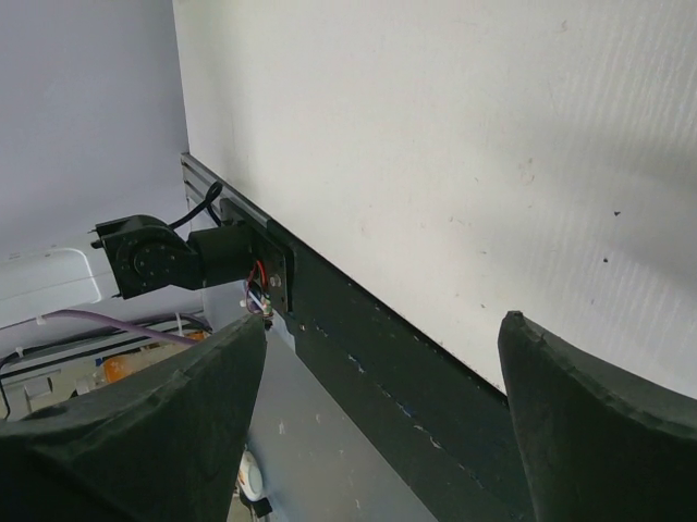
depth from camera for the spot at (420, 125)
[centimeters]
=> Somewhere near 25.5cm.
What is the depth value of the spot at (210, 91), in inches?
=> It's about 22.3in away.
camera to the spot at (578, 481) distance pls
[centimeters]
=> 8.5cm.
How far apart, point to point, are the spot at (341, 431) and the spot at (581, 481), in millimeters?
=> About 380mm apart.
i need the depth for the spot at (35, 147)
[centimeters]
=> Somewhere near 67.4cm.
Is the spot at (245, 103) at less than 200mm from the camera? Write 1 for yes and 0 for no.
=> 0
